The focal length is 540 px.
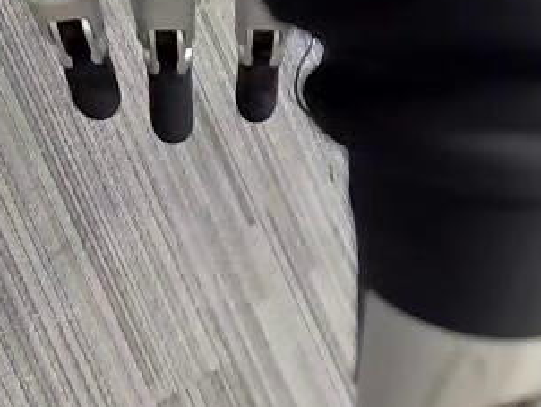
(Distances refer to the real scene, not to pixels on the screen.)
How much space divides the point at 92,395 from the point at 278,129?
48.2 centimetres

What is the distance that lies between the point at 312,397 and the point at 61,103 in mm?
539

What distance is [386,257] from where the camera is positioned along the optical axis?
0.225ft

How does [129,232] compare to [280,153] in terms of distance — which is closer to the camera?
[129,232]

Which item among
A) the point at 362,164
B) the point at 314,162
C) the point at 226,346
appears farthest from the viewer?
the point at 314,162

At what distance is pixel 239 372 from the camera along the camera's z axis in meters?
0.731

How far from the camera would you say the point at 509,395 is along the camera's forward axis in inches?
2.62

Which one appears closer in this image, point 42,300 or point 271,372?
point 42,300

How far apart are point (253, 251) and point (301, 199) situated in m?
0.135

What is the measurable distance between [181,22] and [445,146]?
101 mm

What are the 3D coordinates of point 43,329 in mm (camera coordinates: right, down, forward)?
(-256, 142, 594)

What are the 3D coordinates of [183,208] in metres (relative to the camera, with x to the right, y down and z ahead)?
(-0.119, 0.007, 0.732)

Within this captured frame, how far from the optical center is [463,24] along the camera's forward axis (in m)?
0.052

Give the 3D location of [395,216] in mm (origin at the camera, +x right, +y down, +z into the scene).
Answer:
(14, 1, 65)

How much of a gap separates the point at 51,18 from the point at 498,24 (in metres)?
0.108

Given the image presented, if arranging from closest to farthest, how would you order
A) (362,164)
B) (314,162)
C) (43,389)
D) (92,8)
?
(362,164), (92,8), (43,389), (314,162)

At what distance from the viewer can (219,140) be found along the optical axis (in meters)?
0.795

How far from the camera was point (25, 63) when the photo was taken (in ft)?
2.105

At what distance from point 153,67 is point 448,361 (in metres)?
0.120

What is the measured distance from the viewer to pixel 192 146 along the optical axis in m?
0.762

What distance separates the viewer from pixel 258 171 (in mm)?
827

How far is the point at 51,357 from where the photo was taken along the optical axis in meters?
0.592

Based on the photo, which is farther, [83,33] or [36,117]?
[36,117]
